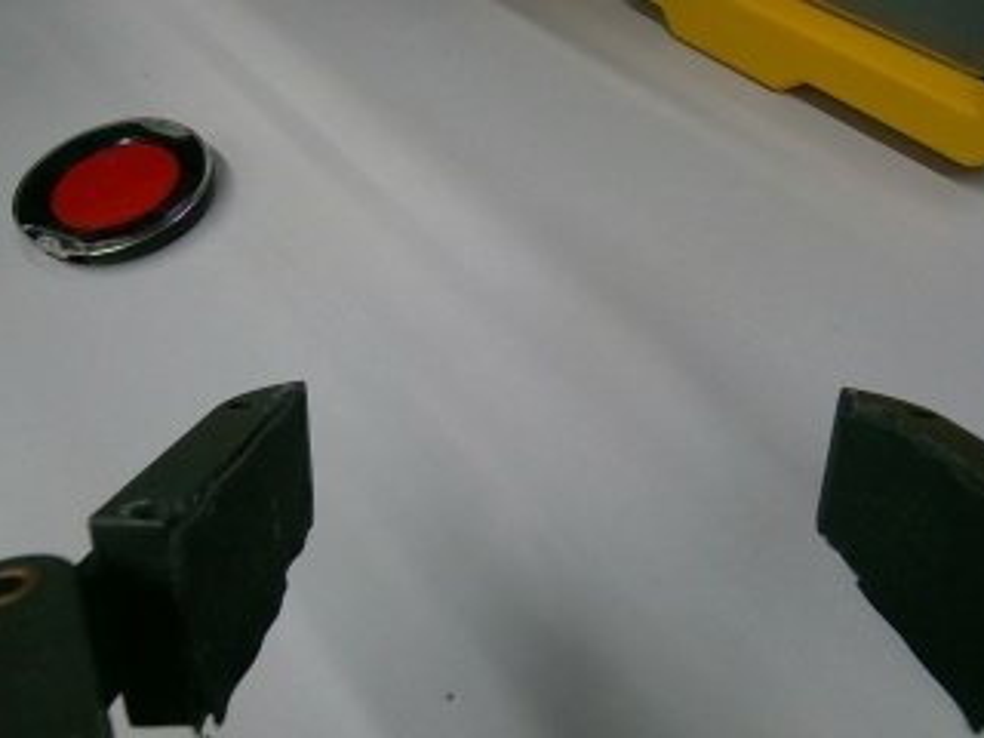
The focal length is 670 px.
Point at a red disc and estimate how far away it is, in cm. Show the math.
Position in the image: (109, 192)
Opposite edges: (54, 206), (177, 165)
Size in pixels = √((177 − 54)² + (206 − 165)²) = 130 px
True size ≈ 4.0 cm
Depth = focal length × true size / size in pixels = 670 × 4.0 / 130 = 20.6 cm
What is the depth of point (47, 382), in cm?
18.4
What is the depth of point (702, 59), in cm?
24.7
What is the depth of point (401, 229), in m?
0.21
